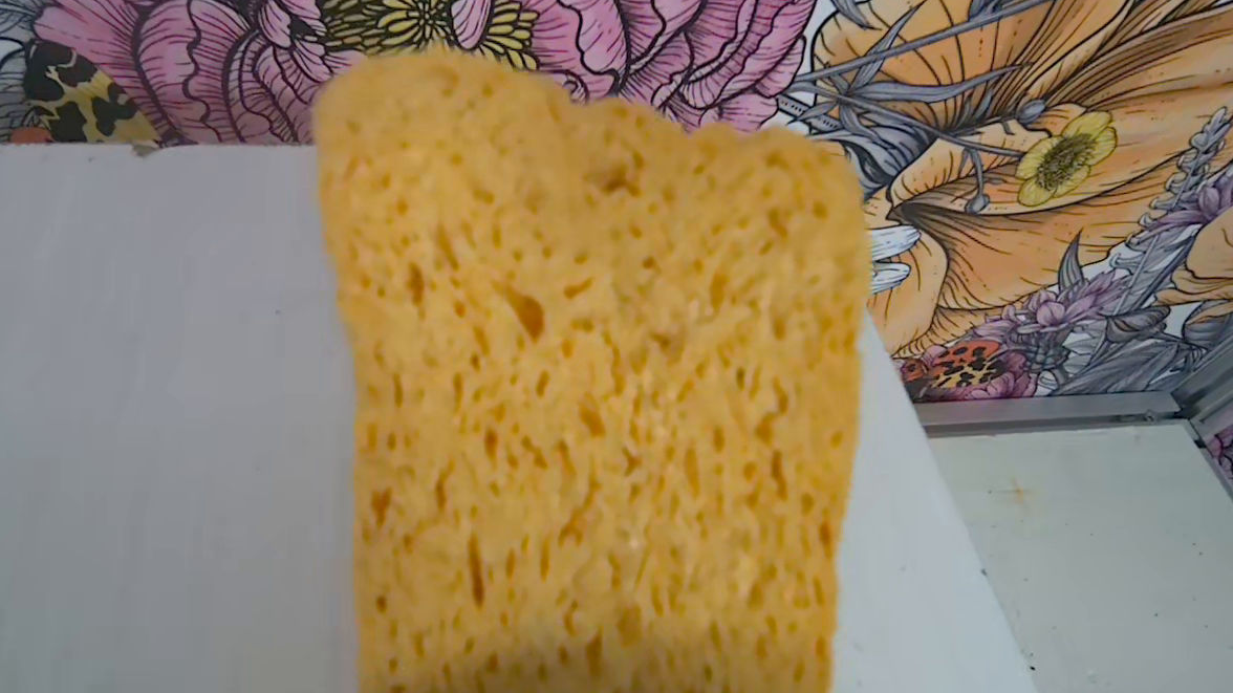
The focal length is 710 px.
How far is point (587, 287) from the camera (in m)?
0.07
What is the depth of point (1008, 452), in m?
0.61
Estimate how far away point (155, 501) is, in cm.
14.1
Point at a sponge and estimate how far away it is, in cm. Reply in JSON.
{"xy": [603, 275], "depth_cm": 6.9}
